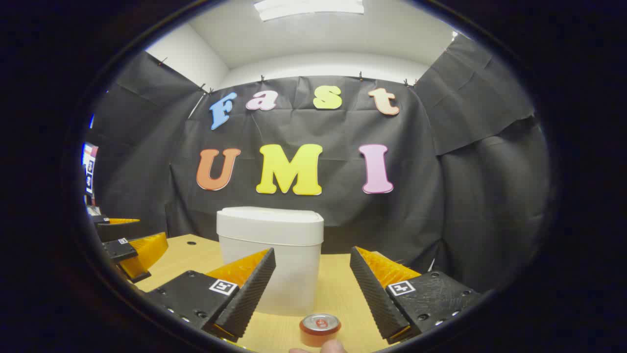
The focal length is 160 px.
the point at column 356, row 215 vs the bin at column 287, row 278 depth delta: 51.2 cm
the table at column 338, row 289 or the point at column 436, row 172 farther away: the point at column 436, row 172
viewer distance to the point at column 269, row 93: 91.9 cm
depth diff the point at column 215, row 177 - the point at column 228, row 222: 57.8 cm
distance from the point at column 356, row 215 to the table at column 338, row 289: 42.7 cm
